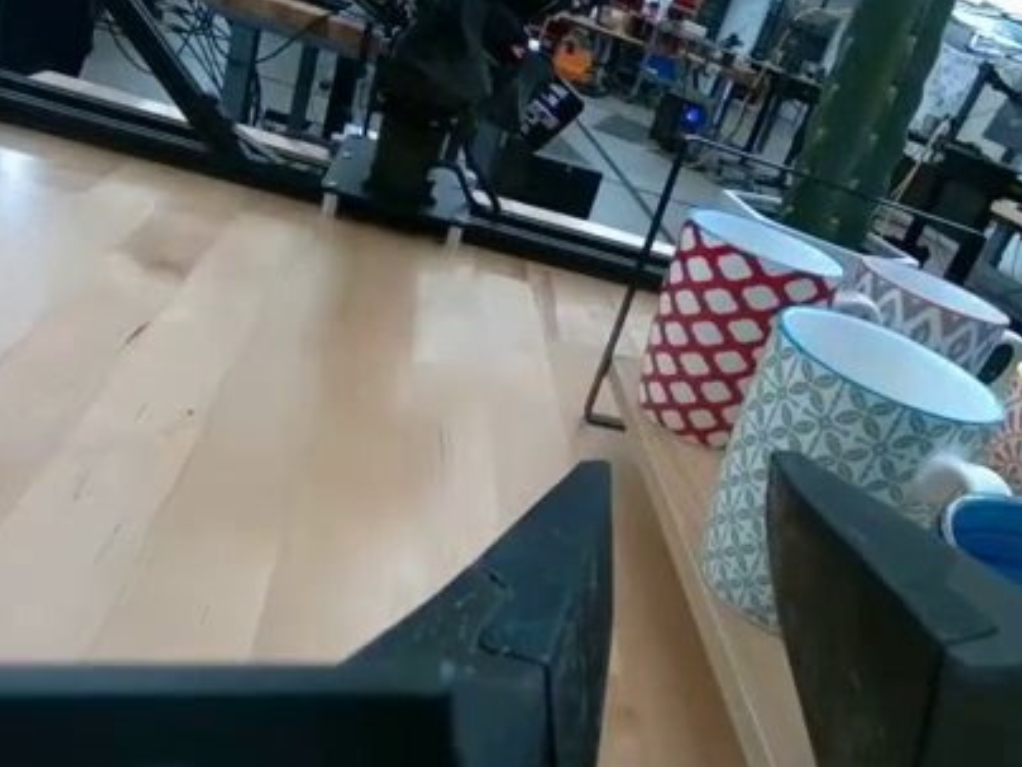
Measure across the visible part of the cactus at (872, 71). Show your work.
True size: about 5.7 cm
Edge pixels: (838, 59), (921, 90)
Apparent size = sqrt((921 - 838)^2 + (90 - 59)^2) = 89 px
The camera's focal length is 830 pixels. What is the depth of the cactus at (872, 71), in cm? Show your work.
Depth = focal length * true size / apparent size = 830 * 5.7 / 89 = 53.2 cm
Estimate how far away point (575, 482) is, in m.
0.100
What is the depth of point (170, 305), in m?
0.437
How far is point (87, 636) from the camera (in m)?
0.249
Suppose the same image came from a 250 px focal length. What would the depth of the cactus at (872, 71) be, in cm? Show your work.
Depth = focal length * true size / apparent size = 250 * 5.7 / 89 = 16.0 cm
